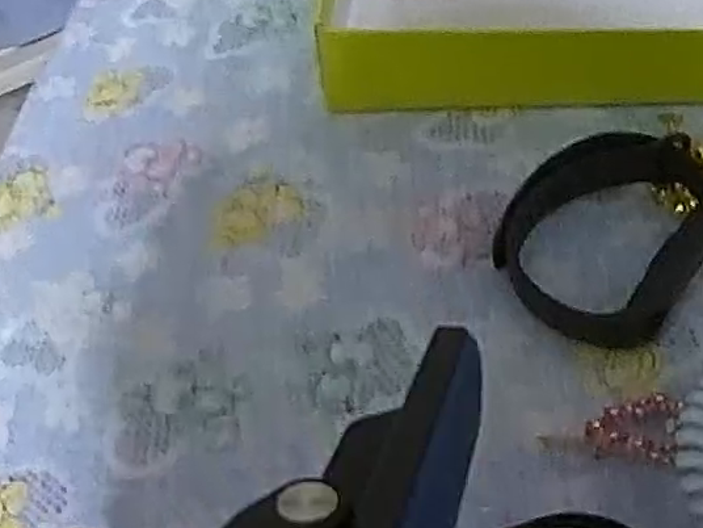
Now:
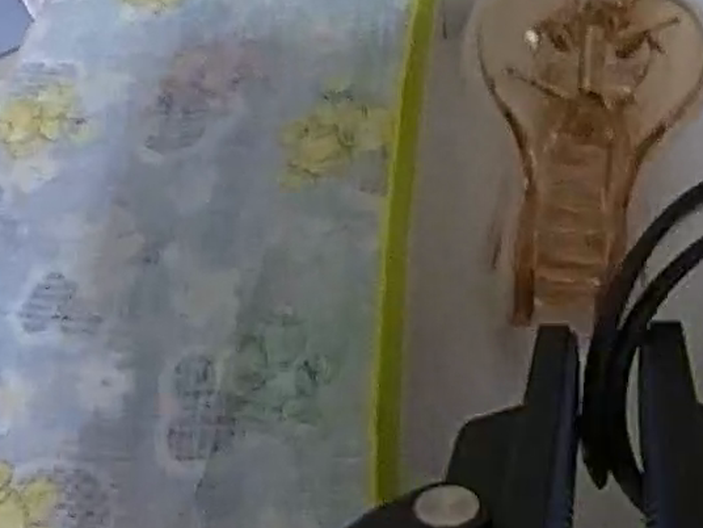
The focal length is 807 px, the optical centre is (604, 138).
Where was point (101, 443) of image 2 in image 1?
[175, 55]
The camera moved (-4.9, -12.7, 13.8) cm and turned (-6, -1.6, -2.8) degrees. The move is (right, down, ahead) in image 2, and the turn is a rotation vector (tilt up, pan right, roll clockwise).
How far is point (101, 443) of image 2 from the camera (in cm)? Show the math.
In image 1: (175, 55)
Lens distortion: too large to triangulate
Depth: about 13.0 cm
